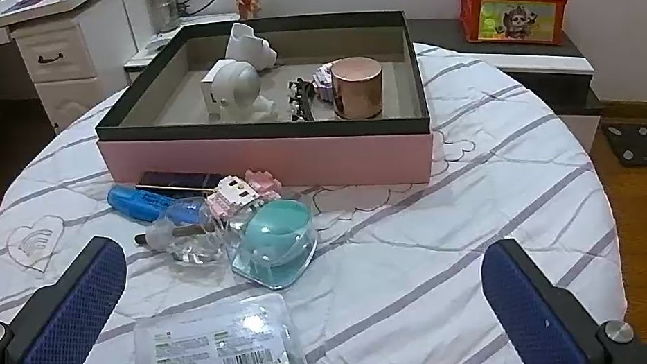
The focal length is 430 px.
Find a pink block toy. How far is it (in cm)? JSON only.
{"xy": [240, 191], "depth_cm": 31.0}
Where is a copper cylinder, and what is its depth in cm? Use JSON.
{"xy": [358, 87], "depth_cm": 36.6}
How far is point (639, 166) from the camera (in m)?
1.21
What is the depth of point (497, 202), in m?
0.29
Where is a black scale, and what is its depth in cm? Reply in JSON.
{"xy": [635, 146], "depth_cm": 127.9}
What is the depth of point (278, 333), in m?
0.20
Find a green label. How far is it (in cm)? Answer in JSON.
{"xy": [221, 358], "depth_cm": 19.0}
